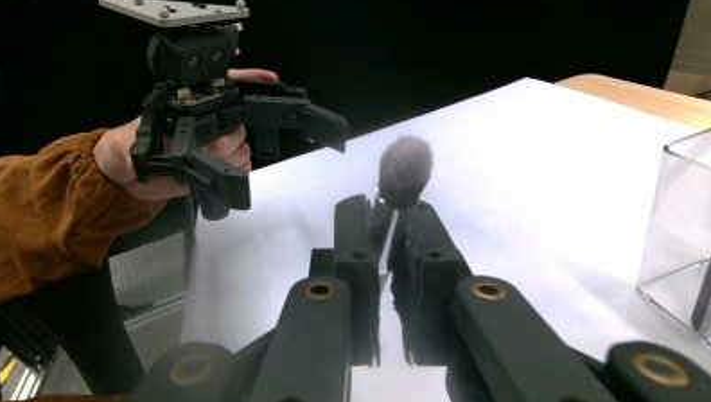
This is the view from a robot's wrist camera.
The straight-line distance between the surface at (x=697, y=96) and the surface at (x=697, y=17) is 0.50 m.
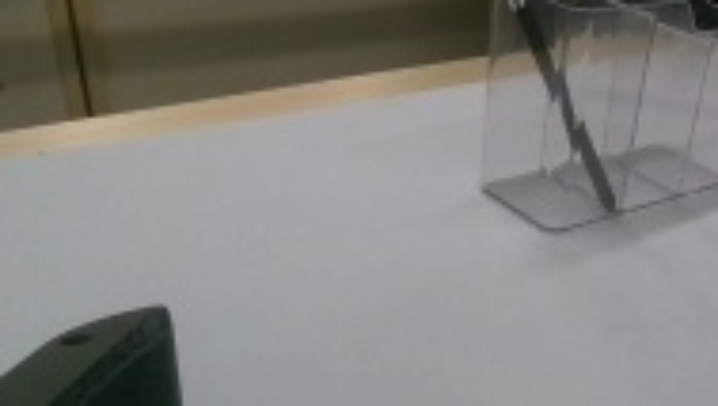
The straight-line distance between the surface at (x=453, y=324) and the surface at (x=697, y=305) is 0.10 m.
